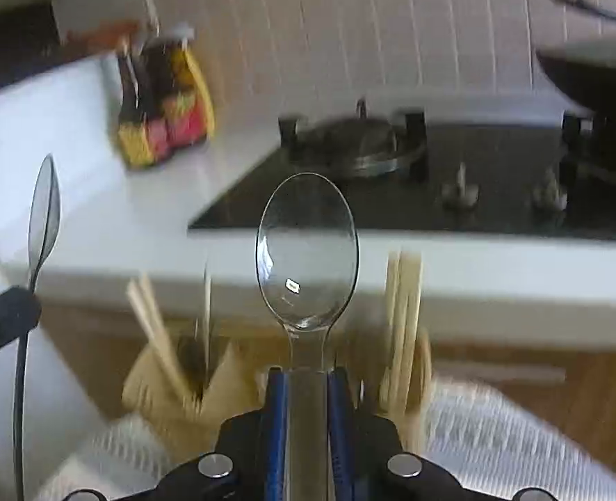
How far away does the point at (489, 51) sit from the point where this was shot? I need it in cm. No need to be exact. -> 72 cm
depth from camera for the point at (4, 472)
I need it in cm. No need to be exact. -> 52 cm
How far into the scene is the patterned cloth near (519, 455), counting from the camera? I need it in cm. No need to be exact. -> 29 cm
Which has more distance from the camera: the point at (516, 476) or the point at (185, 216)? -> the point at (185, 216)
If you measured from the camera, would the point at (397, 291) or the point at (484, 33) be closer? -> the point at (397, 291)
